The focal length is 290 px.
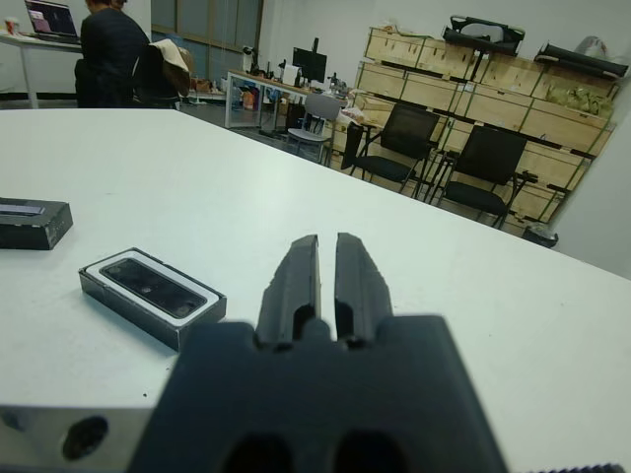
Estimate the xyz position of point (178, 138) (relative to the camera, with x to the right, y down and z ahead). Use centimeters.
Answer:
(-31.8, -24.8, 63.4)

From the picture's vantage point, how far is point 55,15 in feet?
6.741

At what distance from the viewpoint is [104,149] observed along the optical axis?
19.45 inches

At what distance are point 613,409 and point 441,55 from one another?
9.405ft

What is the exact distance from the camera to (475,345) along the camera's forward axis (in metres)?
0.287

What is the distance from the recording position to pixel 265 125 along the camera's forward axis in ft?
12.506

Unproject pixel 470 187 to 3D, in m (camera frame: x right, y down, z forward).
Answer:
(1.102, -0.494, 2.217)

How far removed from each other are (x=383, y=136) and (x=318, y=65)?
1.668m

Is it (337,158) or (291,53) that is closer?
(337,158)

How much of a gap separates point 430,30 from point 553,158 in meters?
1.505

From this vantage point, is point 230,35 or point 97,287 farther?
point 230,35

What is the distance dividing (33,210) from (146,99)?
2185 mm

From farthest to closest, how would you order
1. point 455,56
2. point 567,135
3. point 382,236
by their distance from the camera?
1. point 455,56
2. point 567,135
3. point 382,236

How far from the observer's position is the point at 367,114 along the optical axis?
272.2 centimetres

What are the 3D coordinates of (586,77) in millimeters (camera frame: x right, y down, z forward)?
(1815, -1223, 1971)

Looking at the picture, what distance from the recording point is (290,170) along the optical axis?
2.033ft

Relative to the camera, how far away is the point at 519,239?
57.6cm

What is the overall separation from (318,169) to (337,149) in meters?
2.245

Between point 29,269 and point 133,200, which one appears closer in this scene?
point 29,269

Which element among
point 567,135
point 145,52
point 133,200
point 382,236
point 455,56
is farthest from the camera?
point 455,56

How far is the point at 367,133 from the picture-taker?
2368mm

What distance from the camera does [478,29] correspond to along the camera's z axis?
2.177 m

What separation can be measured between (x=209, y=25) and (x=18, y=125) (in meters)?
4.445
